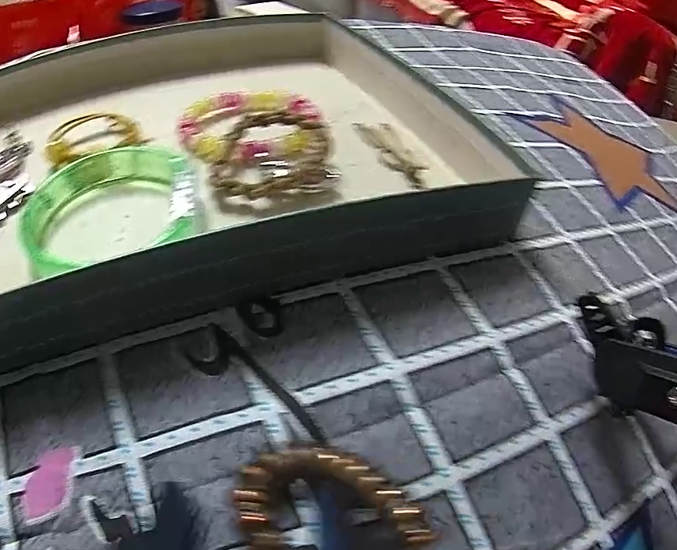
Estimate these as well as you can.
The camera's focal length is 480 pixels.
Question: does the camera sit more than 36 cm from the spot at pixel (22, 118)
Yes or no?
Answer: no

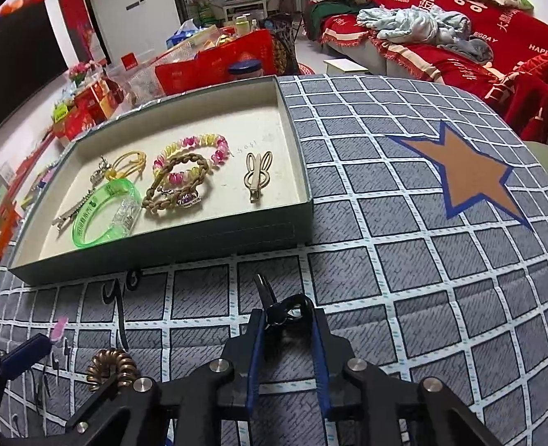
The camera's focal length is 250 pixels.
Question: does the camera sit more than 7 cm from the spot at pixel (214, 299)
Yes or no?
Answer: yes

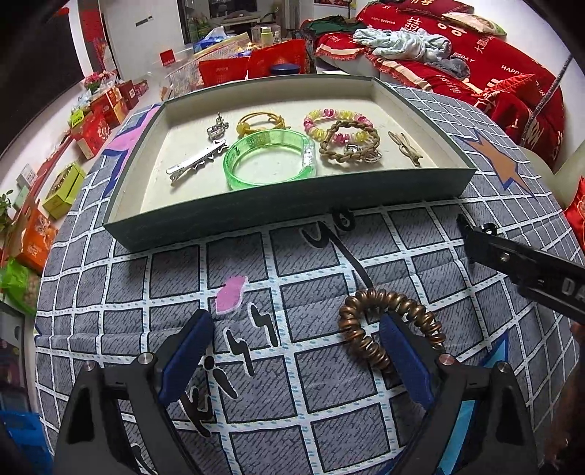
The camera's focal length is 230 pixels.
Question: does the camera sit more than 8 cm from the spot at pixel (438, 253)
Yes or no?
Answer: yes

